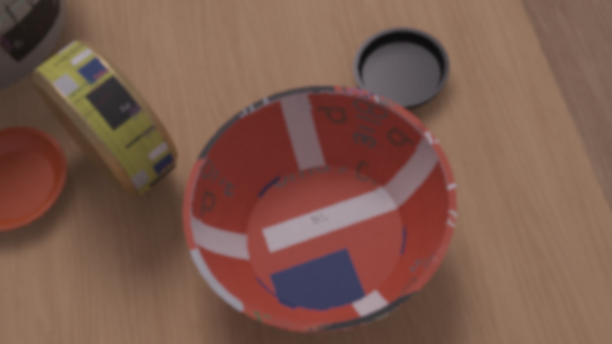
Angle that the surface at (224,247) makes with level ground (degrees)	59
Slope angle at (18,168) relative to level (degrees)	0
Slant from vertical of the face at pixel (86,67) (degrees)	88
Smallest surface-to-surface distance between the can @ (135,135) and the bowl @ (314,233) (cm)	1.7
